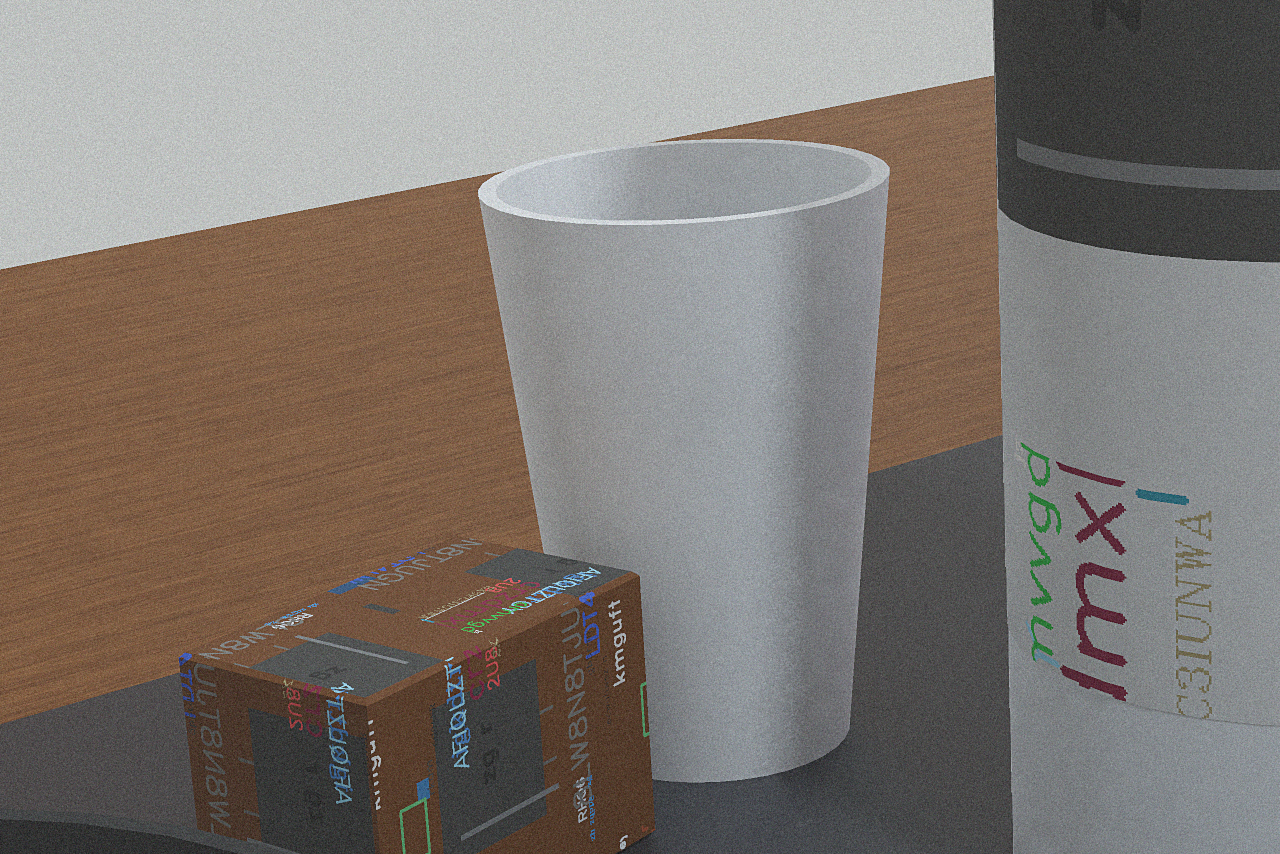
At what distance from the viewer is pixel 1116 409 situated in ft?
1.292

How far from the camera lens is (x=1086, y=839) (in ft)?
1.371

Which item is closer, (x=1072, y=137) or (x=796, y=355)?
(x=1072, y=137)

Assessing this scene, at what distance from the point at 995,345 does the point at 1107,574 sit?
146.21 inches

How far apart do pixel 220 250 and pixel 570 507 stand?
14.984ft

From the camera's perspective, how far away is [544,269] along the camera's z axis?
462 mm

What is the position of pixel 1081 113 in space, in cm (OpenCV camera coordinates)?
(5.9, -4.2, 38.7)

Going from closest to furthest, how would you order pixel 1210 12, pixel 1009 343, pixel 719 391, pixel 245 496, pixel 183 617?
pixel 1210 12
pixel 1009 343
pixel 719 391
pixel 183 617
pixel 245 496

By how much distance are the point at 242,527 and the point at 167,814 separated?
119.18 inches

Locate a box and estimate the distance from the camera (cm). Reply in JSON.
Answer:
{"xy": [431, 712], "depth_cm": 42.0}

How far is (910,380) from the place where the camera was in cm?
393.9

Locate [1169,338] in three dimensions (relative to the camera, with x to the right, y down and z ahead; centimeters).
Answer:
(7.0, -1.2, 38.5)

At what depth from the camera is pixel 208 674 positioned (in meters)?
0.428

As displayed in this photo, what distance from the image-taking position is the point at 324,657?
1.398 feet

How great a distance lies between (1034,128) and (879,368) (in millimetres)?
3621

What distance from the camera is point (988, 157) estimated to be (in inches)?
211.12

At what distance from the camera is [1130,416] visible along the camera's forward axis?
39.2cm

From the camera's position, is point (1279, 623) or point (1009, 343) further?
point (1009, 343)
